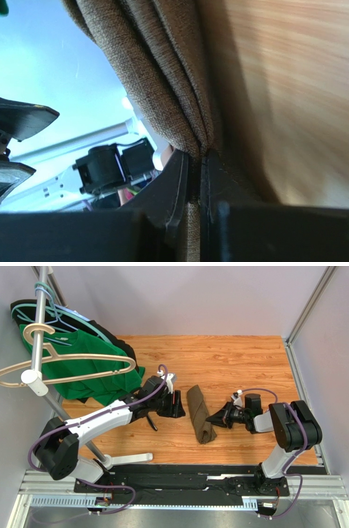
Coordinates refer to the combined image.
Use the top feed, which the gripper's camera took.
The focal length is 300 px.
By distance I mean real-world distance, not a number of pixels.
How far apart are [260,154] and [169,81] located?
0.06 m

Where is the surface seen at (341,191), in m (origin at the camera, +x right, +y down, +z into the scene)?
(0.056, 0.020, 0.098)

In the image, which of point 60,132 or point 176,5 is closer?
point 176,5

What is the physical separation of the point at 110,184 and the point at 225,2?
1.605 feet

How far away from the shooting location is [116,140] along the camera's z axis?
605 millimetres

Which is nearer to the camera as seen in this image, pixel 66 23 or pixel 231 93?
pixel 231 93

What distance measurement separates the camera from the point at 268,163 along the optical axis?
14.6cm

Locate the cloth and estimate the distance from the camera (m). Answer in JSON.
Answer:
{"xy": [137, 35], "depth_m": 0.128}

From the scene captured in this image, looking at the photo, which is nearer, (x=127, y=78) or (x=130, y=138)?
(x=127, y=78)

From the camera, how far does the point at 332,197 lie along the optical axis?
10.5 cm

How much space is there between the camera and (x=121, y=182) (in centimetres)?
58.0

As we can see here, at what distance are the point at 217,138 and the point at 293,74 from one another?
5.6 centimetres

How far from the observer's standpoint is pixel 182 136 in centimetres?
13.7

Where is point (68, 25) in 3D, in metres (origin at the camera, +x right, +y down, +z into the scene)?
(-0.253, -0.251, 0.727)

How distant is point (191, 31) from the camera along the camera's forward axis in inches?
5.34

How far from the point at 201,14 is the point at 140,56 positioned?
4.8 centimetres

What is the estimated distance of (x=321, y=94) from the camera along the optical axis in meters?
0.09

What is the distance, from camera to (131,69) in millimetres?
130
